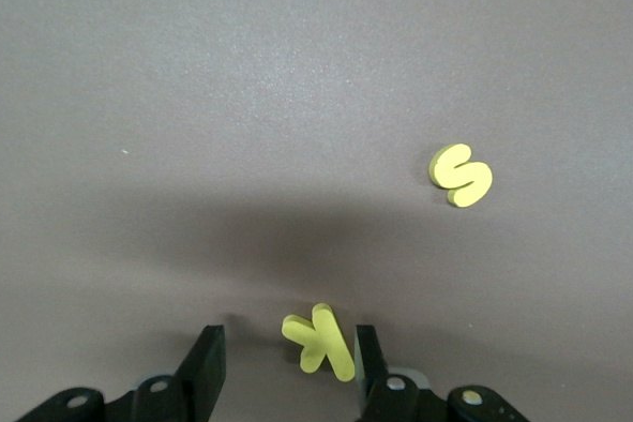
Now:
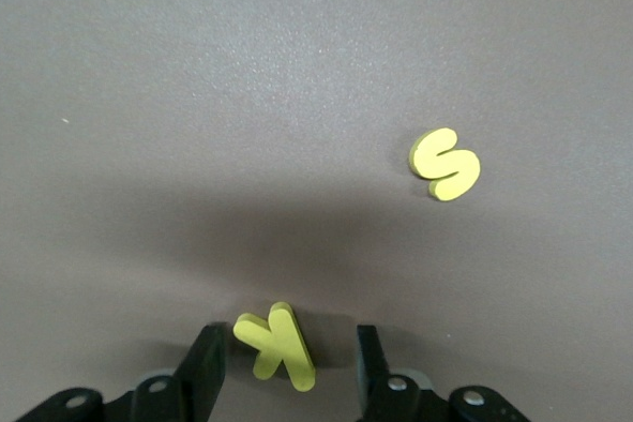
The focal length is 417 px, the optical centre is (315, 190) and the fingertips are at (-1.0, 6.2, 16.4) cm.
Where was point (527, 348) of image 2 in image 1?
[539, 334]
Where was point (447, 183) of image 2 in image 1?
[463, 192]
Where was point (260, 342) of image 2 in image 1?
[305, 339]
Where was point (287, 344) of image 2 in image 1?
[330, 340]
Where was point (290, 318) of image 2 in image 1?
[332, 317]
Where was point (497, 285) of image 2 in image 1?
[511, 279]
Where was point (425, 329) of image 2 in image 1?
[449, 320]
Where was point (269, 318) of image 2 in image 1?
[312, 318]
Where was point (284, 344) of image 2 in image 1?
[328, 340]
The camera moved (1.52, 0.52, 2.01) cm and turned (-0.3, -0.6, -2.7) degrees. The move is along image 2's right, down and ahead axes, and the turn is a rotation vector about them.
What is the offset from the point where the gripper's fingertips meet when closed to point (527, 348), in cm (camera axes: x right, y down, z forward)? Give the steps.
Same point in image 1: (539, 334)
Lens distortion: small, but there's too little parallax to triangulate reliably
Depth ≈ 16.2 cm
Right of the camera ≈ 8.4 cm
Down from the camera ≈ 6.2 cm
Offset = (right, down, depth) − fingertips = (8.4, 6.2, 16.2) − (-1.0, 6.2, 16.4) = (9.4, 0.0, -0.2) cm
Between the fingers? no
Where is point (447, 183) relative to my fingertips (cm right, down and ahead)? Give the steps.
Same point in image 1: (463, 192)
Lens distortion: small
Without the rotation = (463, 192) rotated by (0.3, 0.6, 2.7) degrees = (468, 197)
Shift in x = 468 − 447 = 21 px
Pixels from centre = 468 − 315 = 153 px
Depth = (focal length × move right − pixels from centre × move ahead) / shift = (417 × 1.52 − 153 × 2.01) / 21 = (633.84 − 307.53) / 21 = 326.31 / 21 = 15.5 cm
Right of the camera = (x − centre x) × depth / focal length = (447 − 315) × 15.5 / 417 = 4.9 cm
Down from the camera = (y − centre y) × depth / focal length = (183 − 190) × 15.5 / 417 = -0.3 cm
Offset = (right, down, depth) − fingertips = (4.9, -0.3, 15.5) − (-1.0, 6.2, 16.4) = (5.9, -6.5, -0.9) cm
Between the fingers? no
